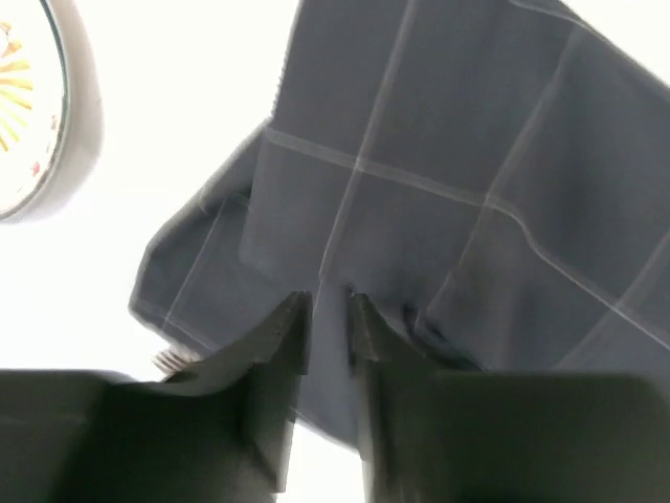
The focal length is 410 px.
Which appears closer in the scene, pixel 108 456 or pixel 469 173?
pixel 108 456

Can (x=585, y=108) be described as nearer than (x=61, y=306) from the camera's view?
Yes

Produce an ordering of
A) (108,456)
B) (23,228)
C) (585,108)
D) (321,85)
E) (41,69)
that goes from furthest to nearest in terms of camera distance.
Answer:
(23,228), (41,69), (321,85), (585,108), (108,456)

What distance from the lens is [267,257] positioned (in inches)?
10.15

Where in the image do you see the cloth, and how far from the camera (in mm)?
[471,157], 214 mm

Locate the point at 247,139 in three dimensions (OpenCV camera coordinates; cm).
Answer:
(-5.9, -6.6, 24.9)

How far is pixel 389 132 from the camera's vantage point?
0.22m

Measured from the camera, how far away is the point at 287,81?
23.1cm

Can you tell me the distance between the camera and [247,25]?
0.23m

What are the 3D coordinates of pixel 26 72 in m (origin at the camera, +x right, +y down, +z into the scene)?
(-0.214, -0.118, 0.274)

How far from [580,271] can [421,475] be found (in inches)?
8.21

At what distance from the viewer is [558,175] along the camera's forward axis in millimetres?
208

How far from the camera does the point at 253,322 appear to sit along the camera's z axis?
27.4cm

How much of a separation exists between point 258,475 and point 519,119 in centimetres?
19.7

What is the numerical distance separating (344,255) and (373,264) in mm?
18

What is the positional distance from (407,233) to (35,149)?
0.873 feet

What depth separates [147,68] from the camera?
0.26m

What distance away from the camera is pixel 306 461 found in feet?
0.95
